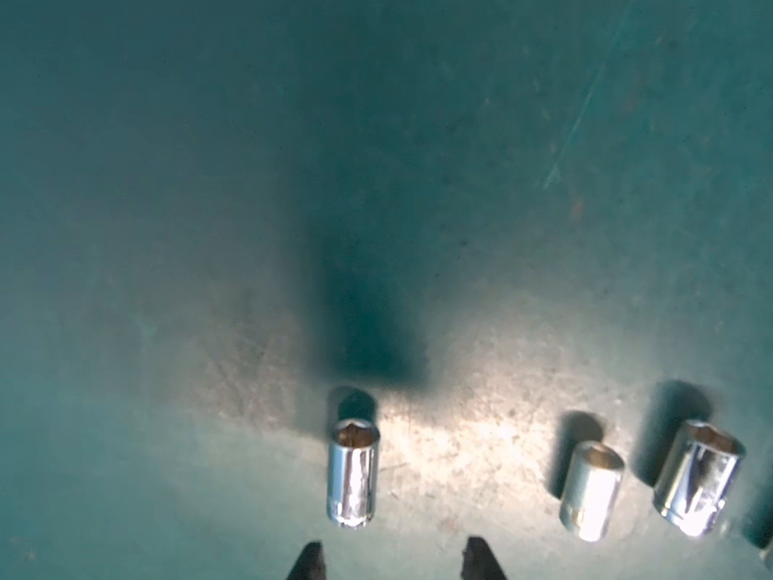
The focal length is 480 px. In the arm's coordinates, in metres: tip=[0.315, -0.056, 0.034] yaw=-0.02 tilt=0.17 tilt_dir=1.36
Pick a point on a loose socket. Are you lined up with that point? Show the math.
Loose socket: at (352, 474)
Where the gripper would land: (394, 451)
Gap right in the picture ≈ -0.010 m
Gap up in the picture ≈ 0.003 m
Picture right, in the arm's axes = (cos(yaw), sin(yaw)) = (cos(-0.02), sin(-0.02)) = (1.000, -0.020)
Picture up, in the arm's axes = (-sin(yaw), cos(yaw)) = (0.020, 1.000)
Move = gap right × picture right + gap up × picture up = -0.010 × (1.000, -0.020) + 0.003 × (0.020, 1.000) = (-0.010, 0.003) m
Goal = tip + move = (0.315, -0.056) + (-0.010, 0.003) = (0.305, -0.053) m
Distance to move = √((-0.010)² + 0.003²) = 0.010 m
Lined up (within 0.02 m)? 0.010 < 0.02, so yes
